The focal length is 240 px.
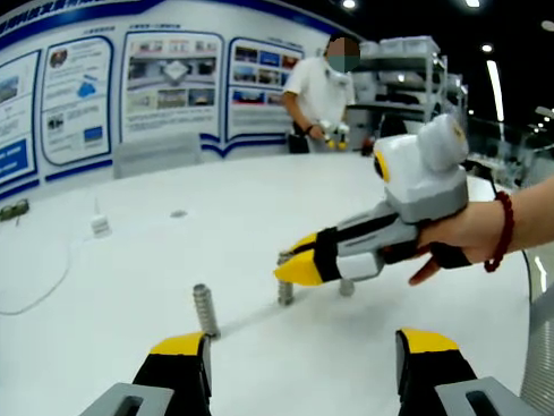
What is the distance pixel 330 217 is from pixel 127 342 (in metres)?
0.41

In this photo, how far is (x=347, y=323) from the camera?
0.688 ft

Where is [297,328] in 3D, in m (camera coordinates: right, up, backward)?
(0.018, -0.114, -0.208)

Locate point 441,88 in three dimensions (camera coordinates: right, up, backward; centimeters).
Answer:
(207.1, 159.6, -229.9)

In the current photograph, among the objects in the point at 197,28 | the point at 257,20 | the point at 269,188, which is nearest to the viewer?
the point at 269,188

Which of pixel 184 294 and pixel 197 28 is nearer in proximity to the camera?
pixel 184 294

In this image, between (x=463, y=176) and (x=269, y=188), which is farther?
(x=269, y=188)

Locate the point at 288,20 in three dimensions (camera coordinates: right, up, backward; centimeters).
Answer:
(7.2, 221.0, -220.5)

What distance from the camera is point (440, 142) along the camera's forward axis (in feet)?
0.42

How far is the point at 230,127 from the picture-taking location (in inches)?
90.68

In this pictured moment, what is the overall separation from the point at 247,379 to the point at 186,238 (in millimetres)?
274

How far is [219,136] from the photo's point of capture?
2.27m

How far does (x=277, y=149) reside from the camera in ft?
9.02

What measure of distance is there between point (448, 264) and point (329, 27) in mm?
3518

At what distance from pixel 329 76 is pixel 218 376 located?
1.63 m

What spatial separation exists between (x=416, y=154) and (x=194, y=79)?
227.1 cm

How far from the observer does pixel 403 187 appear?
0.15m

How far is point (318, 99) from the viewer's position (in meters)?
1.41

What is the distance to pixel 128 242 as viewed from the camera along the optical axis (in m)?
0.36

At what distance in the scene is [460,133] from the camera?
0.13 metres

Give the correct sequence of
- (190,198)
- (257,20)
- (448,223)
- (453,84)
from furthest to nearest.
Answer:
(453,84) > (257,20) > (190,198) > (448,223)

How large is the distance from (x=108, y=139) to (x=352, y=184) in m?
1.96
